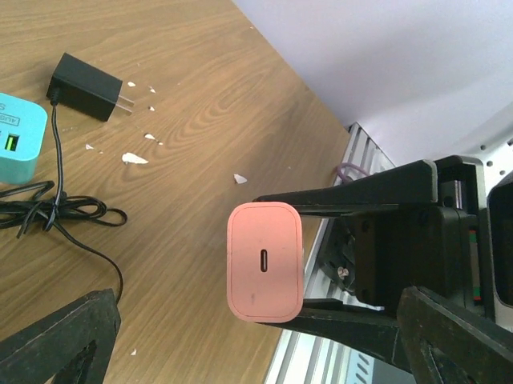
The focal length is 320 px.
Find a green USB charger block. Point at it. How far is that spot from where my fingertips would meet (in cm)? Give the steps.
Where the fingertips would meet: pixel (257, 307), depth: about 9.5 cm
Green USB charger block: pixel (24, 118), depth: about 20.4 cm
Ahead = object depth - fingertip depth = 20.4 - 9.5 = 10.9 cm
Right of the fingertips: about -15.2 cm
Down from the fingertips: about -8.5 cm
Straight-line distance = sqrt(ahead^2 + right^2 + down^2) = sqrt(10.9^2 + (-15.2)^2 + (-8.5)^2) = 20.5 cm
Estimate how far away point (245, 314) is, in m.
0.113
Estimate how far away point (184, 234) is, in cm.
27.9
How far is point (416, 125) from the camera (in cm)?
63.1
